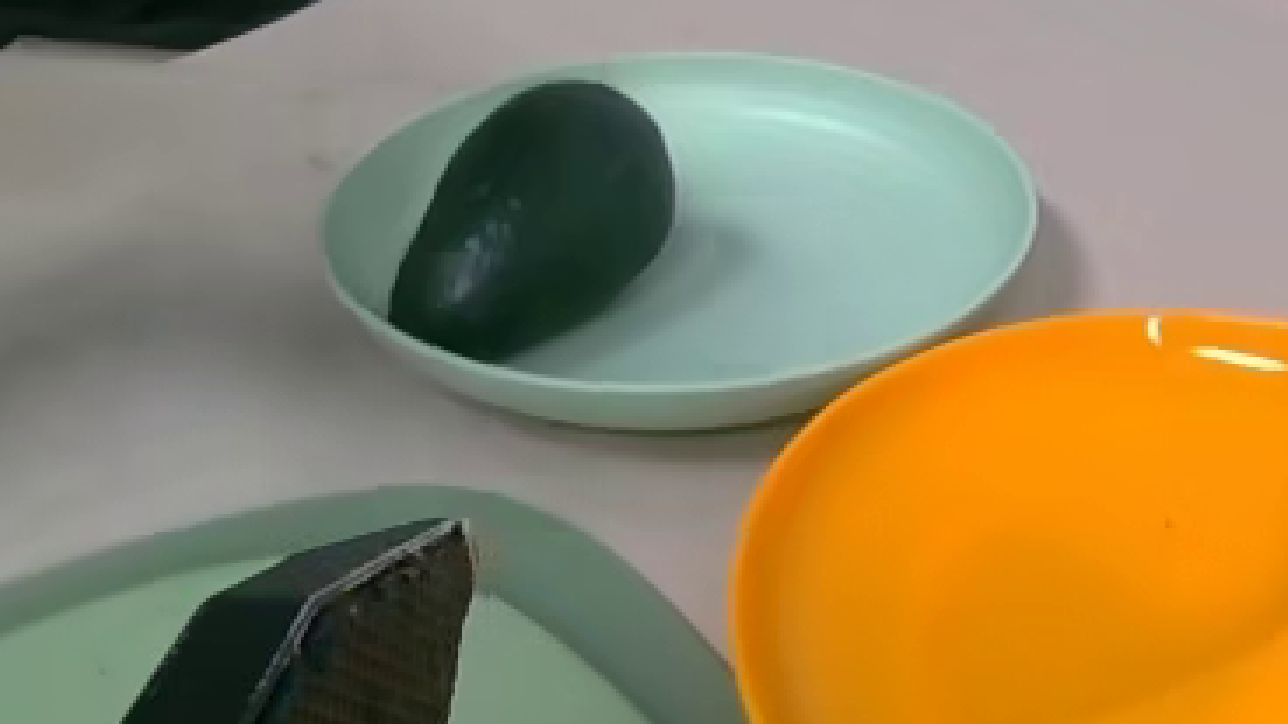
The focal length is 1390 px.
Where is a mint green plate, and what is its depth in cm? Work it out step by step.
Position in the image: (852, 215)
Opposite edges: (323, 243), (1030, 243)
Apparent span = 1030 - 323 = 707 px
True span ≈ 18.4 cm
Depth = focal length × true span / apparent span = 1390 × 18.4 / 707 = 36.2 cm
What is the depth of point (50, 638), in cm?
25.8
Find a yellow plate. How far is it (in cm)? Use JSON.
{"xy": [1023, 529], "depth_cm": 28.1}
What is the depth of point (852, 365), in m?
0.310
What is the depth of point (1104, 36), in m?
0.516
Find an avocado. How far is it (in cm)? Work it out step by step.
Position in the image: (558, 197)
Opposite edges: (442, 177), (639, 275)
Apparent span = √((639 - 442)² + (275 - 177)²) = 220 px
True span ≈ 5.6 cm
Depth = focal length × true span / apparent span = 1390 × 5.6 / 220 = 35.4 cm
